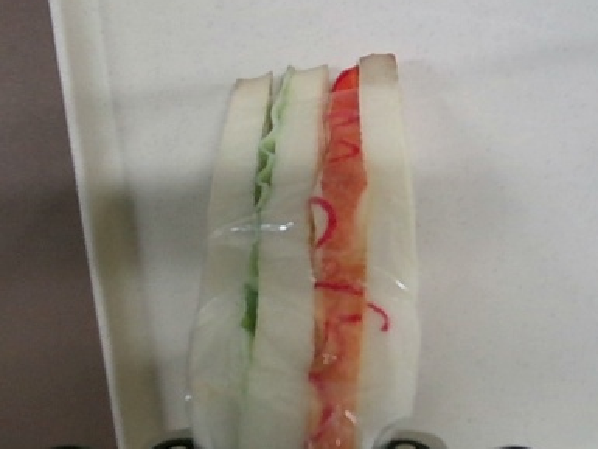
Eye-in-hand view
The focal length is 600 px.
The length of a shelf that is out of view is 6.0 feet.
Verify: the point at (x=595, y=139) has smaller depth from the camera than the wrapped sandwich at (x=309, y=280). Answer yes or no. no
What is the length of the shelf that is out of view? The shelf is 6.0 feet long.
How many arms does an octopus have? An octopus has eight arms.
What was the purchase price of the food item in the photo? The photo cannot tell.
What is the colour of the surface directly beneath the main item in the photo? White or off-white.
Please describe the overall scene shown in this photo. A sandwich in clear plastic wrap lies on a pale surface, with its layered fillings visible between slices of white bread. One layer is green and leafy, while another is orange-red with thin red strands. A darker brownish-grey area is visible along the left side, and dark shapes appear at the bottom edge.
